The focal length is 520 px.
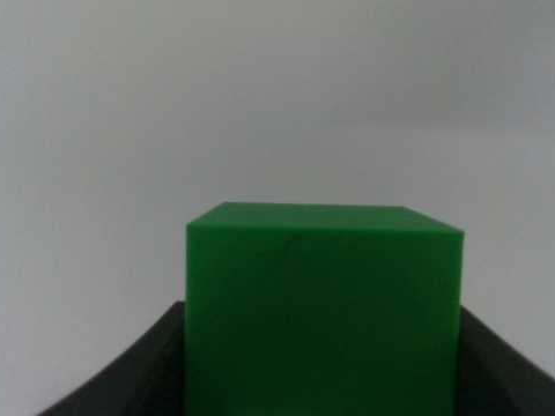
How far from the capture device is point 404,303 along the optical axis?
0.347ft

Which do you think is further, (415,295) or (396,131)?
(396,131)

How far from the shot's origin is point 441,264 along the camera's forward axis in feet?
0.353

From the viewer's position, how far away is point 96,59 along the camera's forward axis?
0.225 metres

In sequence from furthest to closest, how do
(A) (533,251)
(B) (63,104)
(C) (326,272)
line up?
(A) (533,251) > (B) (63,104) > (C) (326,272)

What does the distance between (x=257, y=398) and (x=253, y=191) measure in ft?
0.443

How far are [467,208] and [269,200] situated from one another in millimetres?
91

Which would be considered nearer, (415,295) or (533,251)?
(415,295)

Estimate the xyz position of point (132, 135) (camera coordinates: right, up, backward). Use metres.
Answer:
(-0.063, 0.031, -0.227)

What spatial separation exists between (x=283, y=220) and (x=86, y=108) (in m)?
0.138

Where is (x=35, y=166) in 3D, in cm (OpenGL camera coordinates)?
(-10.2, 1.7, -22.4)

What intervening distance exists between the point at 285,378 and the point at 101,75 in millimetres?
168

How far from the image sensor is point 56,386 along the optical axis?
22.7cm

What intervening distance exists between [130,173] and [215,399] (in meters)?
0.143

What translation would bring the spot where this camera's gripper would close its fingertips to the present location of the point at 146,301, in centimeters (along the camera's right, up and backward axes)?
(-6.5, -0.9, -11.2)

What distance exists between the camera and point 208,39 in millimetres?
229

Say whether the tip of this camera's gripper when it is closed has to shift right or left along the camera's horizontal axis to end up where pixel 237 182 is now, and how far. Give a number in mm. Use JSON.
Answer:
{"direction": "left", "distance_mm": 26}

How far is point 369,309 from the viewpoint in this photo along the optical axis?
105mm

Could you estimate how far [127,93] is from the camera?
0.226m

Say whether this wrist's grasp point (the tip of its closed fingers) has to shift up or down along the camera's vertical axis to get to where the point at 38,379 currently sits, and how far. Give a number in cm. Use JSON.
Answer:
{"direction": "down", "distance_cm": 4.2}

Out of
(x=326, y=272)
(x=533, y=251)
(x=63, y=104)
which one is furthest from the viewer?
(x=533, y=251)

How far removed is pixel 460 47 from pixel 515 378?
0.190m

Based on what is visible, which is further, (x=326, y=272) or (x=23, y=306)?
(x=23, y=306)

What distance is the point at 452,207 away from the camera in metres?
0.240

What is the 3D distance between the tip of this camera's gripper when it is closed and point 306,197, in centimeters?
12.3

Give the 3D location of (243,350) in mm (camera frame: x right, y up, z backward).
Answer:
(-7, -29, -106)

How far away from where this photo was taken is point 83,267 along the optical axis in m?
0.227
